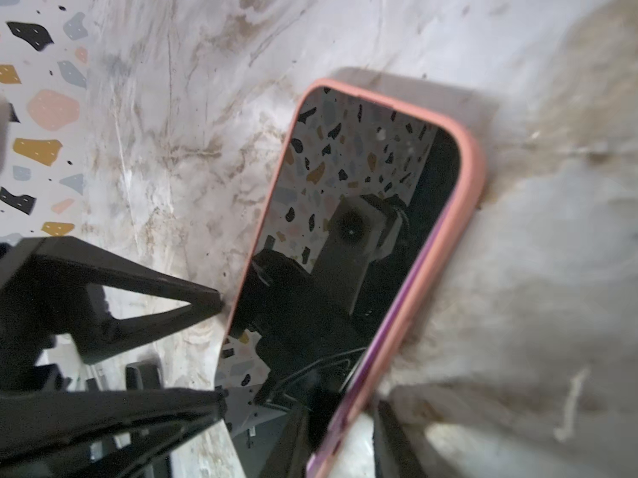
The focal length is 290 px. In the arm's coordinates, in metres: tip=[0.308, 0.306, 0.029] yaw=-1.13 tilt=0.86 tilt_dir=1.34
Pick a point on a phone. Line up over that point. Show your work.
Phone: pixel (338, 178)
Where the gripper would land: (339, 418)
Gap right in the picture: about 0.001 m
Gap up in the picture: about 0.074 m
Picture right, in the arm's axes = (cos(yaw), sin(yaw)) = (cos(-1.13), sin(-1.13)) = (0.427, -0.904)
Picture up, in the arm's axes = (-sin(yaw), cos(yaw)) = (0.904, 0.427)
Move = gap right * picture right + gap up * picture up = 0.001 * (0.427, -0.904) + 0.074 * (0.904, 0.427) = (0.067, 0.031) m
Target = tip + move = (0.308, 0.306) + (0.067, 0.031) = (0.375, 0.337) m
Length of the move = sqrt(0.067^2 + 0.031^2) = 0.074 m
Lined up before the move (within 0.02 m)? 0.074 >= 0.02, so no
